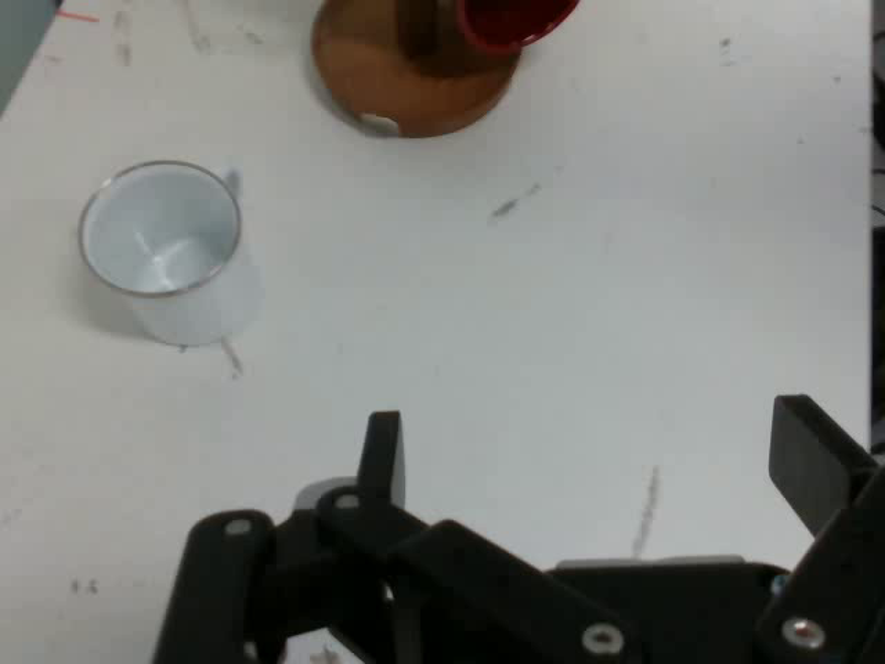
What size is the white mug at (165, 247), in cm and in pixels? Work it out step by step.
Physical size: about 10.5 cm
Edges: (148, 162), (186, 345)
Apparent size = sqrt((186 - 148)^2 + (345 - 162)^2) = 187 px
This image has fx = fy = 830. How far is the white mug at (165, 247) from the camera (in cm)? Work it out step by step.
Distance = focal length * physical size / apparent size = 830 * 10.5 / 187 = 46.6 cm
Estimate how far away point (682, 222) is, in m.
0.55
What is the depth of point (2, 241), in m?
0.52
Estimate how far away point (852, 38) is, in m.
0.62
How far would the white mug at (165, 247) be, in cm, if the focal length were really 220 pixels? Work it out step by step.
Distance = focal length * physical size / apparent size = 220 * 10.5 / 187 = 12.4 cm
